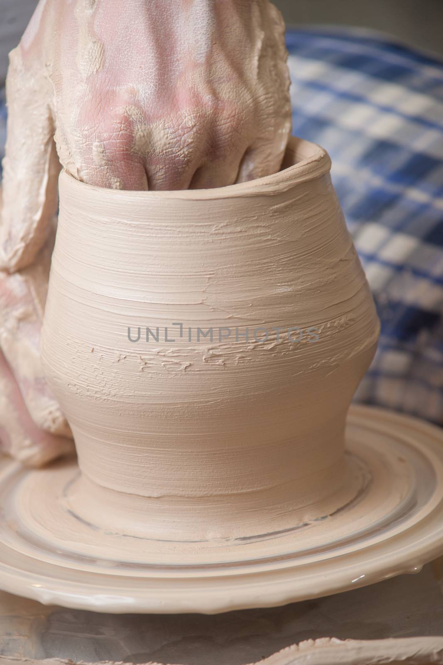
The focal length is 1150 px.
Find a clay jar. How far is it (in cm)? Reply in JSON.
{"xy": [190, 384], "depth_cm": 47.9}
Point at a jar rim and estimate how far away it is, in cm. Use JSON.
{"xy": [283, 180], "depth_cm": 48.3}
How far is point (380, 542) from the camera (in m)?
0.495
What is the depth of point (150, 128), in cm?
48.9
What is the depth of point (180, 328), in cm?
47.6
